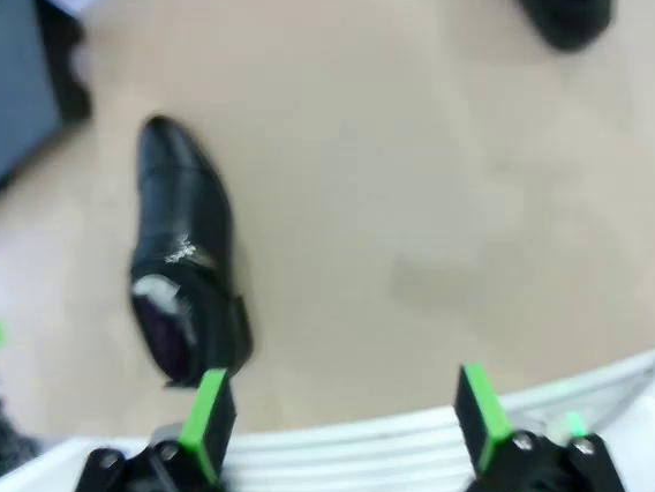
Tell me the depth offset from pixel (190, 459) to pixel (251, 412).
Pixel (251, 412) is 33.8 centimeters farther back.

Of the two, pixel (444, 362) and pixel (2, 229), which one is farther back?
Pixel (2, 229) sits farther back.

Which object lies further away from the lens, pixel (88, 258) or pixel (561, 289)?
Pixel (88, 258) is further.

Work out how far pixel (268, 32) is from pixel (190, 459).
~39.8 centimeters

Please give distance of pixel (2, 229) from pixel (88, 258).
Best guess: 23.7 centimeters.

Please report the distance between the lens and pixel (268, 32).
38.4 centimeters from the camera.

